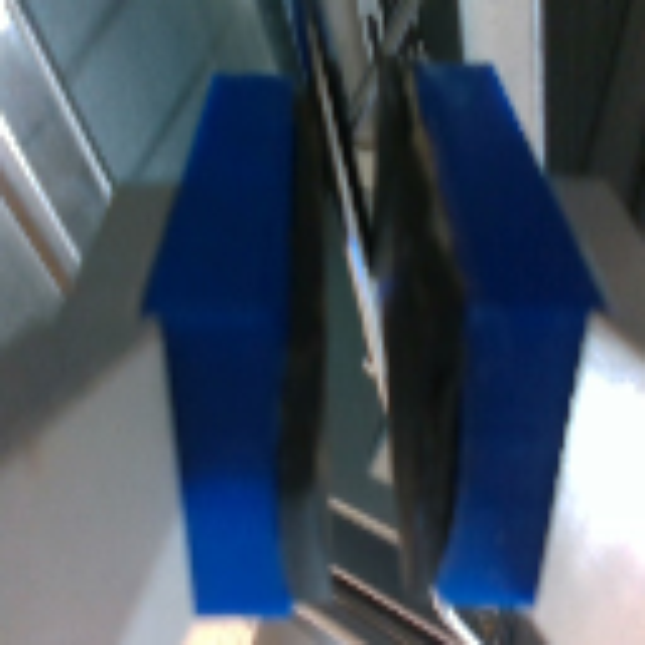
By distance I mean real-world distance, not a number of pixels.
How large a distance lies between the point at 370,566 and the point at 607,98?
12.1cm

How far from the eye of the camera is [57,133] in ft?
0.39

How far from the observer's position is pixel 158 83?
0.489 feet

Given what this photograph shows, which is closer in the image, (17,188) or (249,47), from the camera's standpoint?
(17,188)

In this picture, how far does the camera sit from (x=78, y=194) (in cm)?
12.4

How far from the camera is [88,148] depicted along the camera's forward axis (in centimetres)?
12.4

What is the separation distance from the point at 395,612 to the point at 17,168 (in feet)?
0.36

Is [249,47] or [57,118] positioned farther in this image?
[249,47]

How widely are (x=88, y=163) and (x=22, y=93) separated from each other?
15 mm

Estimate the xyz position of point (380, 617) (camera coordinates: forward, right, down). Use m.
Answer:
(0.153, 0.014, 0.054)

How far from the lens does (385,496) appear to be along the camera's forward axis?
0.16 metres

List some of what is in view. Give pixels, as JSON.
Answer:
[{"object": "tray", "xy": [345, 113]}]

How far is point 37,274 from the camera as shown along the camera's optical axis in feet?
0.41

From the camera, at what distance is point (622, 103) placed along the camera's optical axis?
7.20 inches

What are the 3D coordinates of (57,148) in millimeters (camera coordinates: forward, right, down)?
(120, -51, -25)

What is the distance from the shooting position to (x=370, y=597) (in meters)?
0.15

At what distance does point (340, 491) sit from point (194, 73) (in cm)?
8.8
